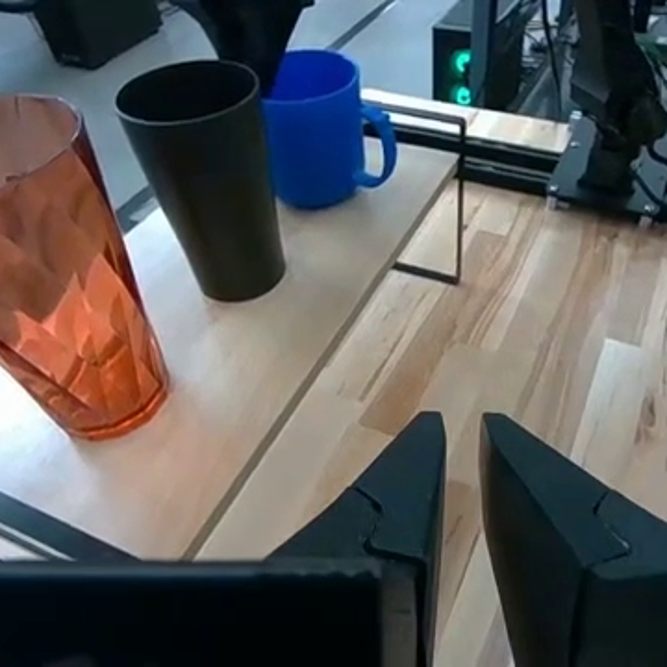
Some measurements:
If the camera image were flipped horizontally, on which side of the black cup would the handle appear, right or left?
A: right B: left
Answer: B
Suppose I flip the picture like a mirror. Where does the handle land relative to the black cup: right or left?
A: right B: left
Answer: B
